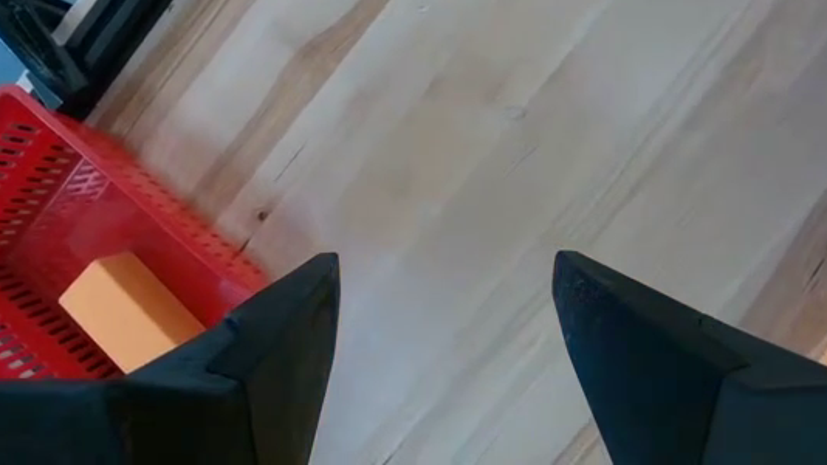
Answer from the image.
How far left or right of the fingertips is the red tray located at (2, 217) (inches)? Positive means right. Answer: -8.7
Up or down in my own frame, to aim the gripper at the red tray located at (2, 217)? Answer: down
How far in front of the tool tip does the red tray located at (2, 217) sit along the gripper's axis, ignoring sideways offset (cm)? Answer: 13.9
